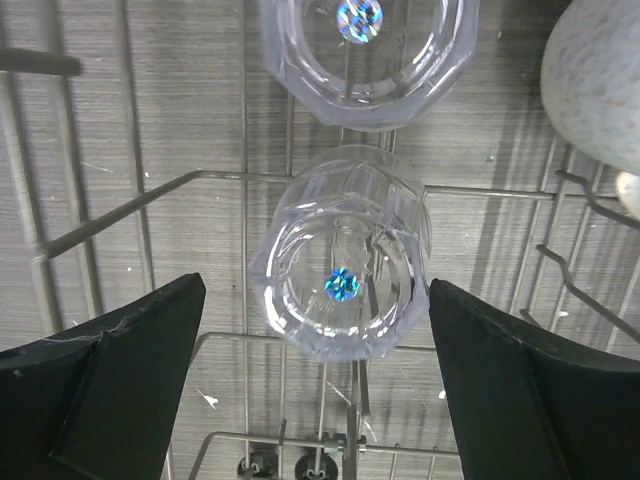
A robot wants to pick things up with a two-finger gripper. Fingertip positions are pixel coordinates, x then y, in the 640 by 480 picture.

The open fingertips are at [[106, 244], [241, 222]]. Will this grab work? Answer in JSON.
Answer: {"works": false, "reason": "finger_hits_object"}

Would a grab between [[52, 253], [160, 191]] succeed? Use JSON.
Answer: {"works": true}

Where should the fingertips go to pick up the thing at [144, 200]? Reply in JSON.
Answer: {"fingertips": [[38, 240], [172, 200]]}

